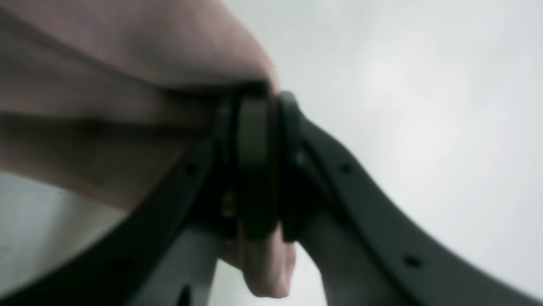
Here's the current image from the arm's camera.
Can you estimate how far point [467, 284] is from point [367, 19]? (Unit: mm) 149 mm
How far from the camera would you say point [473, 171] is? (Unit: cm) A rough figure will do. 21 cm
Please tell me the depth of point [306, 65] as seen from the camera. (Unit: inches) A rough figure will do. 7 in
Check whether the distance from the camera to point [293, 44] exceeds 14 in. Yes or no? no
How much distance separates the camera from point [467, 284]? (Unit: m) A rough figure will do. 0.06 m
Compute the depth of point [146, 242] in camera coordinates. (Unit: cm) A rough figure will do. 6 cm
